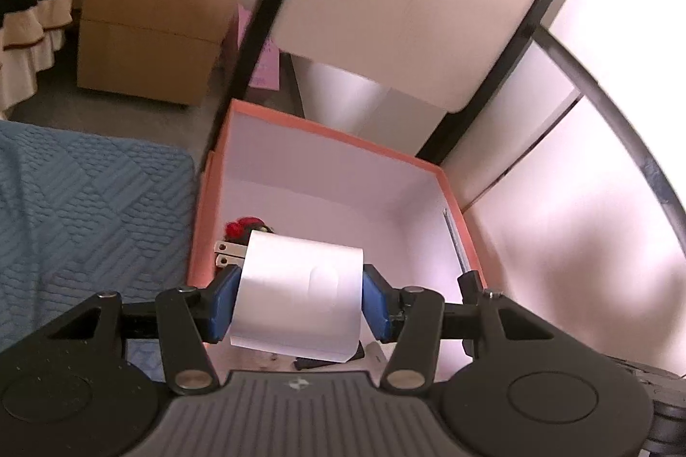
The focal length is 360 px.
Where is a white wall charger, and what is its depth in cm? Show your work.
Location: (299, 296)
Opposite edges: (238, 288), (361, 308)
Span in pixels = sqrt((361 - 238)**2 + (308 - 288)**2) = 125 px
Real span ~ 4.7 cm
Distance from the camera = focal length * real span / span in pixels = 360 * 4.7 / 125 = 13.5 cm
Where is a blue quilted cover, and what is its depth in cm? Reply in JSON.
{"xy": [37, 199], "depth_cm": 32.6}
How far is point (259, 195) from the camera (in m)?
0.47
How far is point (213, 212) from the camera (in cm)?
29.5
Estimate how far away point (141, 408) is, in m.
0.05
